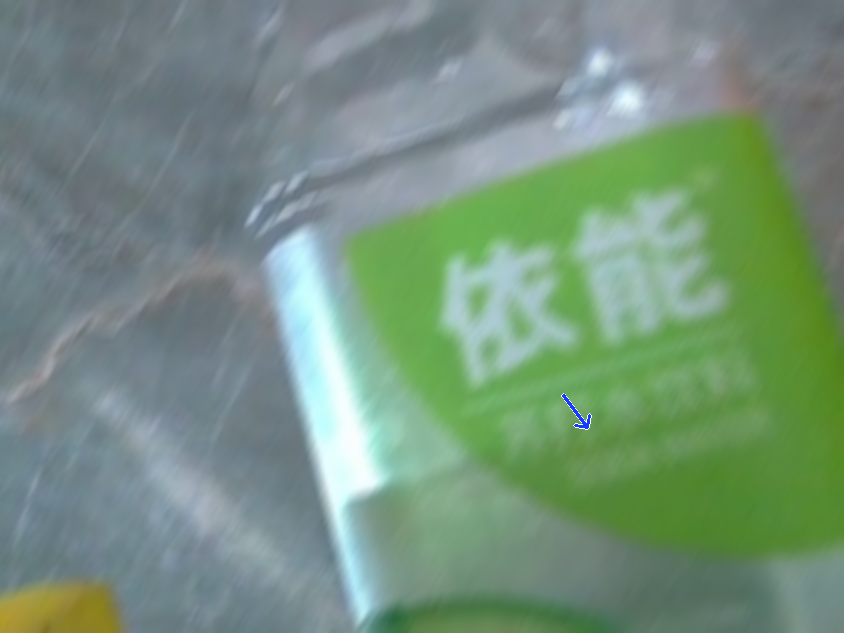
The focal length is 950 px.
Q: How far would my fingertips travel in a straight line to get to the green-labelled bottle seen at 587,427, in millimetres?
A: about 24 millimeters
